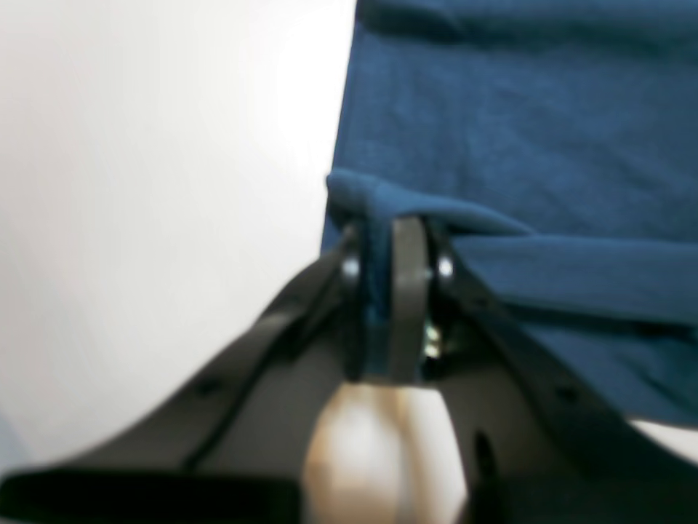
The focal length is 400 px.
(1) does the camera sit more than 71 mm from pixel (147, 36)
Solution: Yes
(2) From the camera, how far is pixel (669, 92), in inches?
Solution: The depth is 5.7 in.
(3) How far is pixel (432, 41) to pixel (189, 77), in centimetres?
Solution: About 10.2 cm apart.
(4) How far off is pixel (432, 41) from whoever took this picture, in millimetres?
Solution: Approximately 162 mm.
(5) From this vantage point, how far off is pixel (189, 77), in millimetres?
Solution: I'd say 170 mm.
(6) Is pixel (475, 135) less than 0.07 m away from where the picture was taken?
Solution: No
